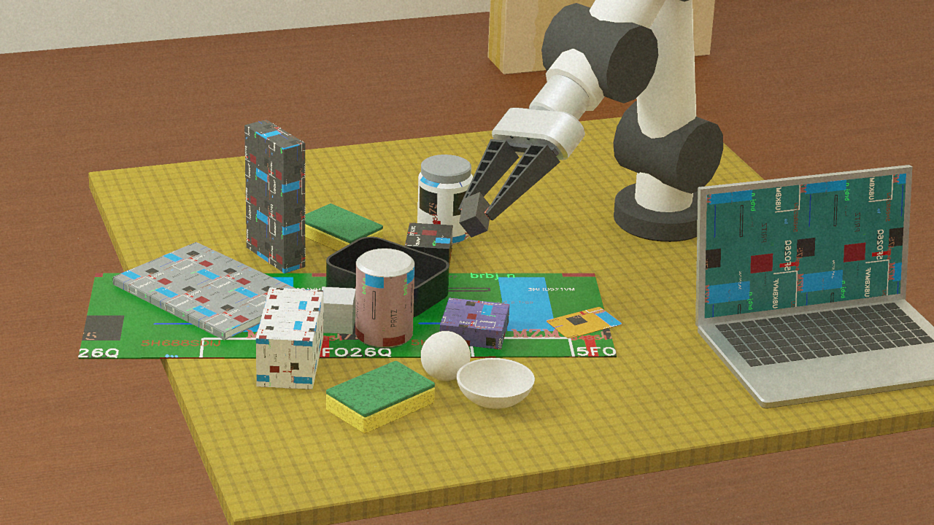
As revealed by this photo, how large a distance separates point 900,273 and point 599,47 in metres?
0.509

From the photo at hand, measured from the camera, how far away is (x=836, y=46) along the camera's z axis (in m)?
5.539

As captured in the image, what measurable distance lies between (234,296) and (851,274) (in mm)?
822

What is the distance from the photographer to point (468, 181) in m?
2.859

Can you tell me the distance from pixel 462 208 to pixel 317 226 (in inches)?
11.46

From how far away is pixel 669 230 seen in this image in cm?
291.1

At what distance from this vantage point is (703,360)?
2619 millimetres

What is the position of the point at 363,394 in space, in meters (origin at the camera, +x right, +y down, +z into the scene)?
(-0.125, 0.159, 2.458)

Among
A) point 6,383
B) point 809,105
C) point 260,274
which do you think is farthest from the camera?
point 809,105

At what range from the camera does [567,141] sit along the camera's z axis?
265.2 centimetres

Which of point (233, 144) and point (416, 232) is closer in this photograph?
point (416, 232)

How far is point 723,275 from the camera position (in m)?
2.668

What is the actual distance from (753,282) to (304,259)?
611 mm

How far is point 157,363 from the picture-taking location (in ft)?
12.746

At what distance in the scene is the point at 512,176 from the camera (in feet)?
8.695

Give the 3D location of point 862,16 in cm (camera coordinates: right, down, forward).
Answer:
(111.4, -69.4, 575.9)

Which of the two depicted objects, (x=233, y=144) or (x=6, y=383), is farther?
(x=233, y=144)
